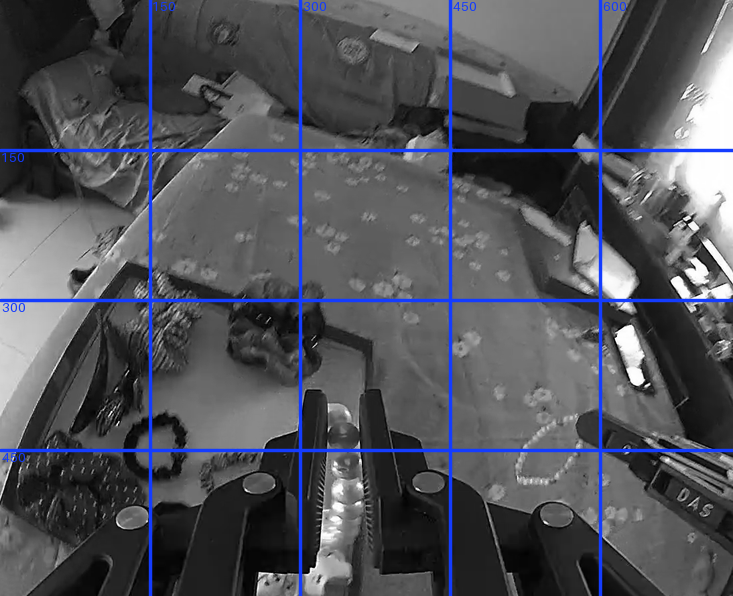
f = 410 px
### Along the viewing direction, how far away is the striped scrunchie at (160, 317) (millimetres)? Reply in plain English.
323 mm, roughly.

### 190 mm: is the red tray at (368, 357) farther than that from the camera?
Yep

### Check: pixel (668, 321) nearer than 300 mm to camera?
Nope

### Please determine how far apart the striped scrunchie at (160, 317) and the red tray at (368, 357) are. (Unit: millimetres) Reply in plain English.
They're about 205 mm apart.

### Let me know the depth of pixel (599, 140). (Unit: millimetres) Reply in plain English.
Estimated at 1342 mm.

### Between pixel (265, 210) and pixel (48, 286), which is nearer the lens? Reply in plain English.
Should be pixel (265, 210).

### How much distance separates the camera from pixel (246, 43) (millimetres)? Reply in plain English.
It's 1462 mm away.

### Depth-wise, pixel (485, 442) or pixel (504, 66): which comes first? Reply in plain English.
Pixel (485, 442) is nearer.

